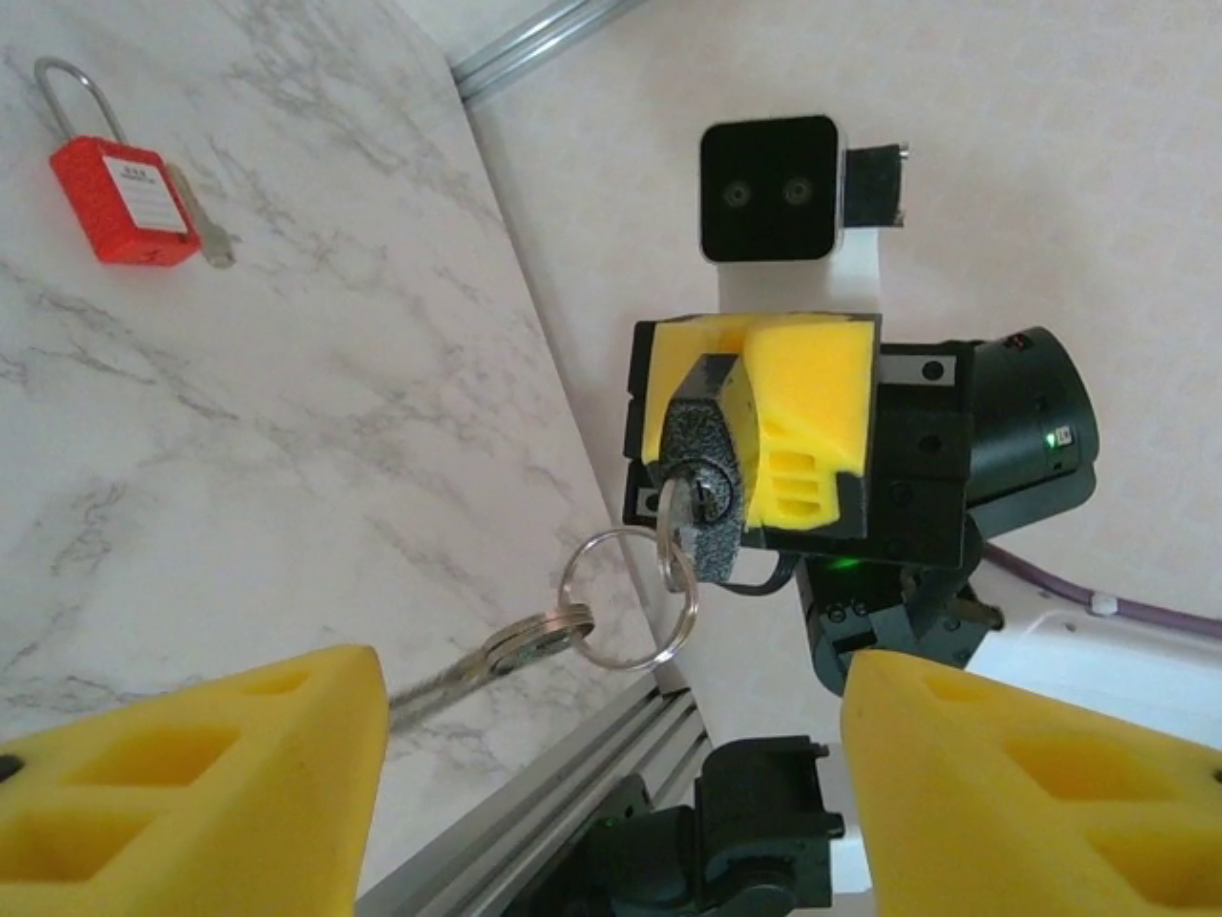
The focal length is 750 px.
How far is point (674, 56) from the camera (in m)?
0.802
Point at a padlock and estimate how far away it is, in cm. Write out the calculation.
Location: (121, 191)
Endpoints: (53, 58), (158, 264)
Size in the image = sqrt((158 - 53)**2 + (264 - 58)**2) = 231 px
Physical size ~ 9.9 cm
Depth = focal length * physical size / size in the image = 750 * 9.9 / 231 = 32.1 cm
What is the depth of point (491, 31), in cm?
83.4
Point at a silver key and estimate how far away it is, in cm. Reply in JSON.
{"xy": [417, 705], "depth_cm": 35.4}
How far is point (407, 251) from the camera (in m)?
0.561
